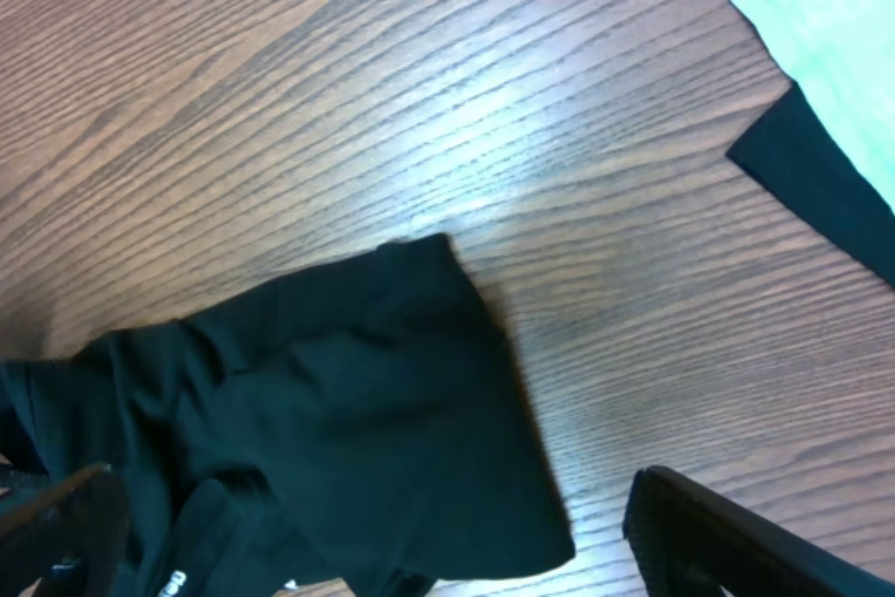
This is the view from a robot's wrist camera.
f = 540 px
Input: how far are the fingertips from the black cloth near column 302, row 417?
A: 6.5 inches
B: 3.5 inches
C: 1.9 inches
D: 11.9 inches
Output: A
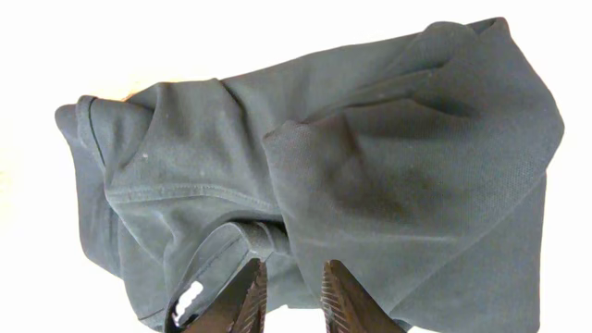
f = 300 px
Input: how far are the fingertips from the dark cloth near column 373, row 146?
A: 3.0 inches
B: 2.0 inches
Output: A
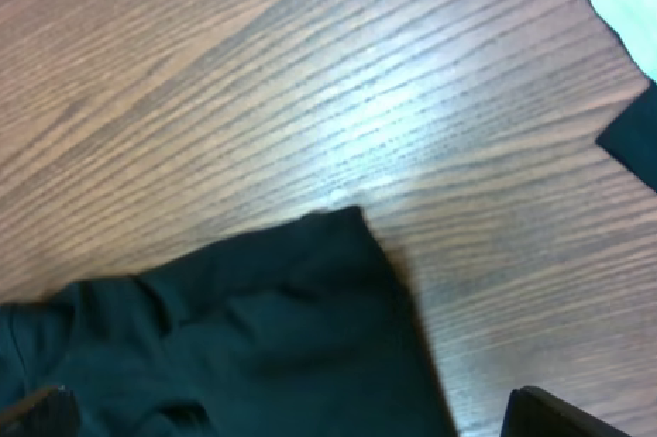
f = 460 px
Input: how far are the fingertips from the black cloth near column 647, row 138?
A: 20.3 inches
B: 9.7 inches
Output: B
